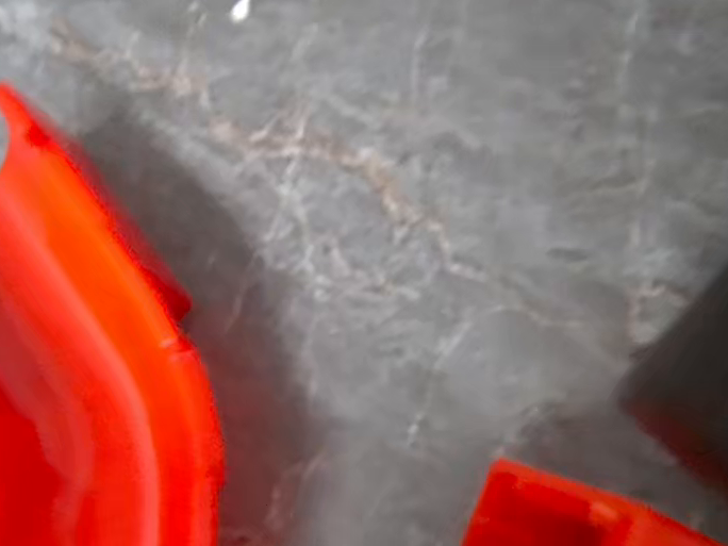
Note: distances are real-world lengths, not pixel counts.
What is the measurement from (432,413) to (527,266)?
0.081 feet

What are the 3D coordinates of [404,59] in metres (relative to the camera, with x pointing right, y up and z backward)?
(0.007, 0.030, -0.117)

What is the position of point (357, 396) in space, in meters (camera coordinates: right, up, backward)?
(-0.001, -0.017, -0.104)

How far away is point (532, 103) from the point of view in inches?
4.41

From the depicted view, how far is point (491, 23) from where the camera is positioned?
11.6 centimetres

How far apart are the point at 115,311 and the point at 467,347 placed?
0.158 feet

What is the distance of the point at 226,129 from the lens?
0.119 meters

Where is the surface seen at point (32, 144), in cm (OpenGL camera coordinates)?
(-4.4, 1.5, -10.5)

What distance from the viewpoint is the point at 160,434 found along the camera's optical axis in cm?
9.3

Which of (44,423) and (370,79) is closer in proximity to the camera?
(44,423)

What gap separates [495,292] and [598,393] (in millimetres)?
20

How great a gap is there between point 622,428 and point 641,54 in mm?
53

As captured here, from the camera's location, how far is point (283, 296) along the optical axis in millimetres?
110

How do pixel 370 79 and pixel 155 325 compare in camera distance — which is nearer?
pixel 155 325

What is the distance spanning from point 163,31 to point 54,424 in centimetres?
6.2

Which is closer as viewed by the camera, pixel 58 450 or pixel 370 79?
pixel 58 450

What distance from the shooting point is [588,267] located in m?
0.104

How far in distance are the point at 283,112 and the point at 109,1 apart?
0.113 ft

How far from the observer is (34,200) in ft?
0.348

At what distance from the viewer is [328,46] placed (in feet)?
0.393

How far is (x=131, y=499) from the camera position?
92 millimetres
